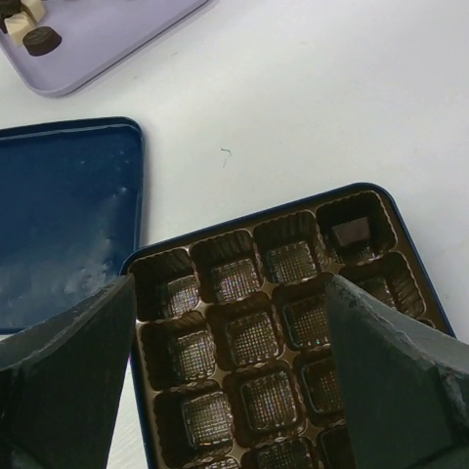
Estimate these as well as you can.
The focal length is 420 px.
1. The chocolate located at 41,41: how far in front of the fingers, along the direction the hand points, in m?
The chocolate located at 41,41: 0.330 m.
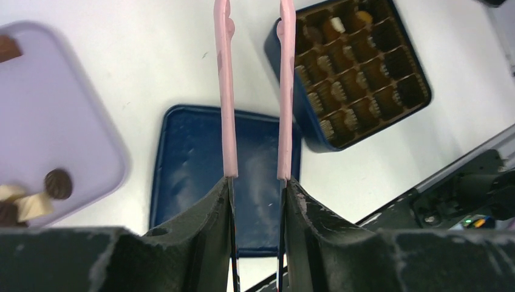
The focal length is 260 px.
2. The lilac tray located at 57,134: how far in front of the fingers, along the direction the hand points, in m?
The lilac tray located at 57,134: 0.127 m.
